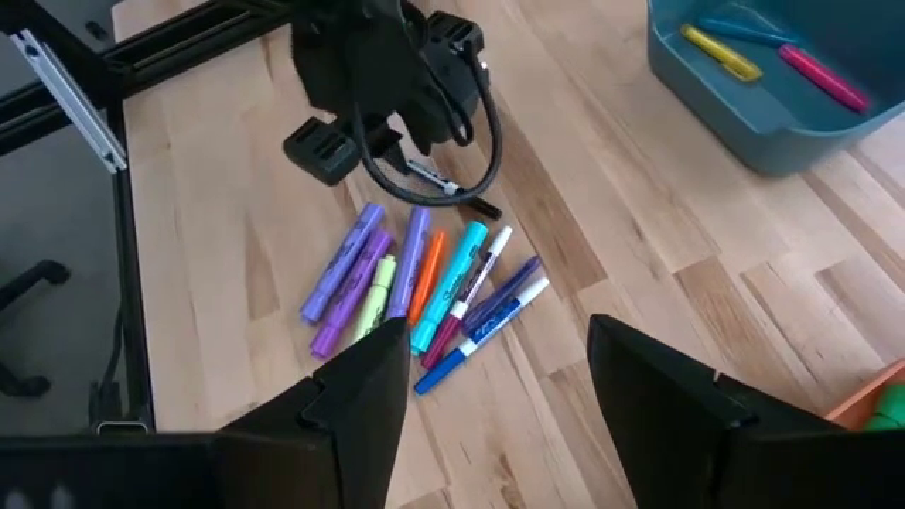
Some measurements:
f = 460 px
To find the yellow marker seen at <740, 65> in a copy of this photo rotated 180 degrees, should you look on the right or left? left
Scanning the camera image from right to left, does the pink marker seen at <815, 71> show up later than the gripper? no
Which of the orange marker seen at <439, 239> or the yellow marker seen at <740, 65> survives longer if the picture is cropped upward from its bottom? the yellow marker
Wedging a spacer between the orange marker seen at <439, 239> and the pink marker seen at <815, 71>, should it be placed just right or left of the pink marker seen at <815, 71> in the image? left
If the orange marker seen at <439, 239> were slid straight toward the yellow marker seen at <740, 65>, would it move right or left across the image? right
